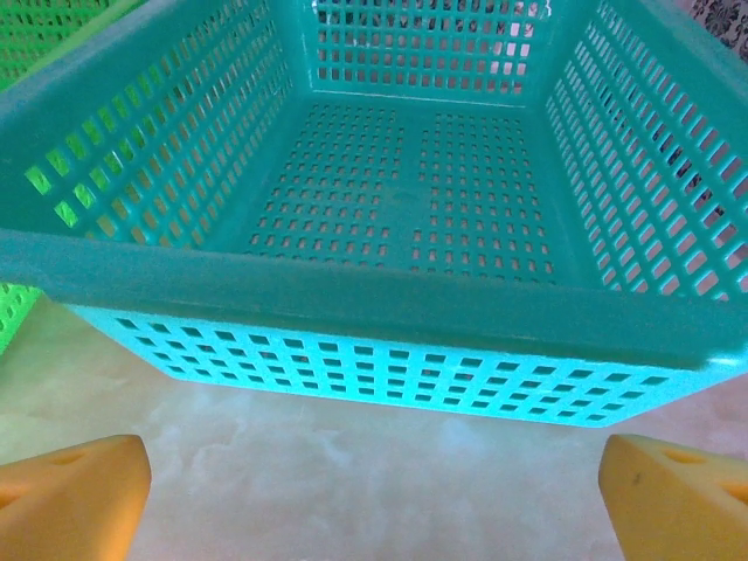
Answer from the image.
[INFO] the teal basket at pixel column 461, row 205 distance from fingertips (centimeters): 21.6
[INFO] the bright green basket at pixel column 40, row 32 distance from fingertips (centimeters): 42.7
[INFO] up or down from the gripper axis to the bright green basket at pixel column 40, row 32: up
